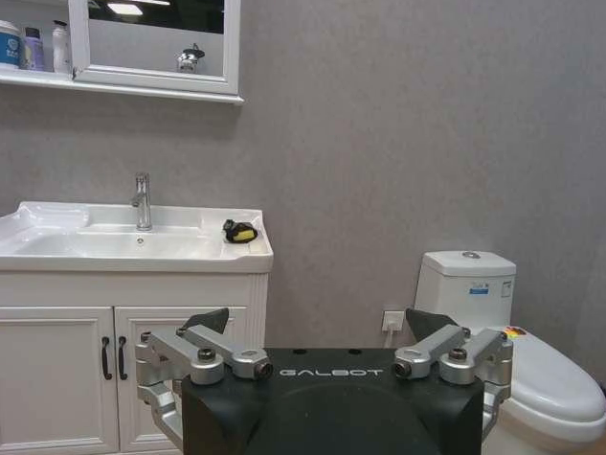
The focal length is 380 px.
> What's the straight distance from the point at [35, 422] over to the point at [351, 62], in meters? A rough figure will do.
1.46 m
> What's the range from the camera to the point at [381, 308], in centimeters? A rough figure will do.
160 cm
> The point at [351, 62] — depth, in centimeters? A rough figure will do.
135 cm
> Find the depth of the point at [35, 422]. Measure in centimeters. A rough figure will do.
96 cm
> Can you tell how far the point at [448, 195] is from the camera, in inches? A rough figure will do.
60 in
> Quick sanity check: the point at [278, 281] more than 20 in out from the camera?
yep
